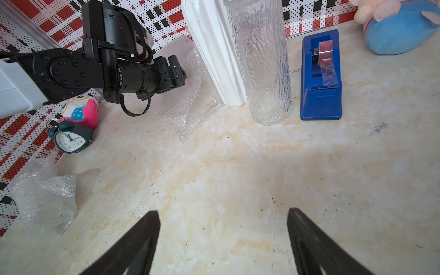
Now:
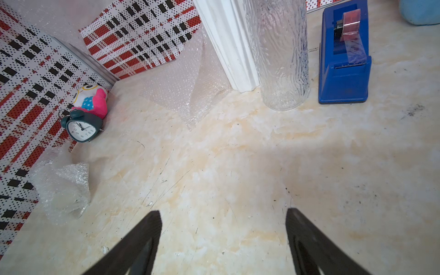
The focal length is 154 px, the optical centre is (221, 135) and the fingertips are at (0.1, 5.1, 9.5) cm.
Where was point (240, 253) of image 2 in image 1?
[229, 262]
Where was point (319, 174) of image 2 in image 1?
[301, 184]
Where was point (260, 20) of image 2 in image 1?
[247, 48]
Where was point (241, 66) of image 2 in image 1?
[231, 84]
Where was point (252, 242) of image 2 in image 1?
[241, 251]
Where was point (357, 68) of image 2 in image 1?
[331, 91]
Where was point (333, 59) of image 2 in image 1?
[311, 81]
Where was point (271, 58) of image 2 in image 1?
[257, 79]
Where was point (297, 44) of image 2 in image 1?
[279, 69]
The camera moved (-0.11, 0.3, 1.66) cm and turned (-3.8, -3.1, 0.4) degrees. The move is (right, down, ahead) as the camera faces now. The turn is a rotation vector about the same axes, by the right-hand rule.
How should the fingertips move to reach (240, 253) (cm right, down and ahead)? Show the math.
Same point in image 1: (229, 262)
Lens distortion: small
Without the rotation = (229, 262) rotated by (3.8, 3.1, -0.4) degrees = (238, 246)
Parallax in y = 246 - 253 = -7 px, too small to triangulate
Depth ~ 20.6 cm
Right of the camera ~ 2.6 cm
Down from the camera ~ 14.7 cm
Offset = (right, down, depth) - fingertips = (2.6, 14.7, 20.6) - (0.1, 5.1, 9.5) = (2.5, 9.6, 11.1) cm
Between the fingers? no
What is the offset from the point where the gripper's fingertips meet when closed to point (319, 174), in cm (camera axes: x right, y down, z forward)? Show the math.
Same point in image 1: (301, 184)
Lens distortion: small
Without the rotation = (301, 184) rotated by (3.8, 3.1, -0.4) degrees = (311, 174)
Parallax in x = 311 - 319 = -8 px, too small to triangulate
Depth ~ 21.5 cm
Right of the camera ~ 13.7 cm
Down from the camera ~ 5.0 cm
Offset = (right, down, depth) - fingertips = (13.7, 5.0, 21.5) - (0.1, 5.1, 9.5) = (13.6, -0.1, 12.0) cm
Between the fingers? no
